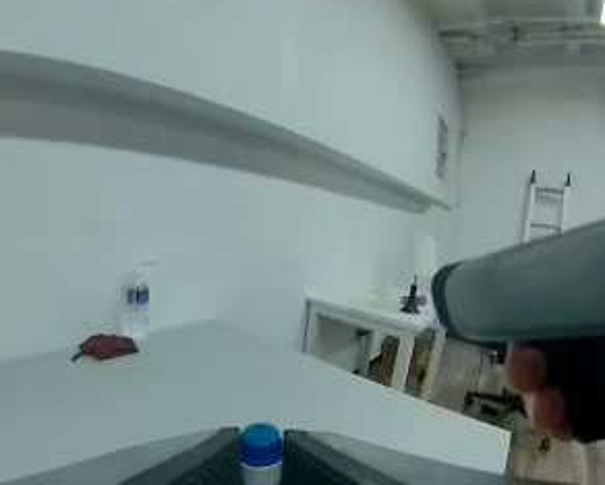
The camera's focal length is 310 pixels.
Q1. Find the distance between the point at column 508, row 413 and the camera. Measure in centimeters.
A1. About 159.9 cm

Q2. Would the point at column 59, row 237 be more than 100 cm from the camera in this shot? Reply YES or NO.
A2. NO

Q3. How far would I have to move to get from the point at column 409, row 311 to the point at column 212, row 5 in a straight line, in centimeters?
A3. About 129.0 cm

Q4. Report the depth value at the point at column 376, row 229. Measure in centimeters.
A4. About 185.3 cm

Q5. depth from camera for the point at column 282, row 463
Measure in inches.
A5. About 3.6 in

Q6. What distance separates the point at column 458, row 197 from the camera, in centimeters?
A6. About 304.4 cm

